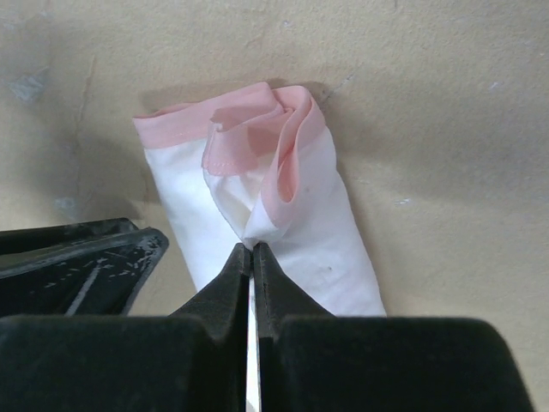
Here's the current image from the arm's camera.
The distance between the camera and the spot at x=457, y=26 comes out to 5.4 inches.
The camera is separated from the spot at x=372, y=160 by 6.7 inches.
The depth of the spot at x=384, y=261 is 7.7 inches.
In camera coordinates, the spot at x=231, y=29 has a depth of 5.9 inches.
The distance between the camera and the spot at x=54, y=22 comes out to 6.3 inches.
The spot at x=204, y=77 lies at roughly 6.4 inches from the camera.
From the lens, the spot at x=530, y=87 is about 5.7 inches away.
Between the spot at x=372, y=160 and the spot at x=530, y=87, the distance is 2.5 inches.
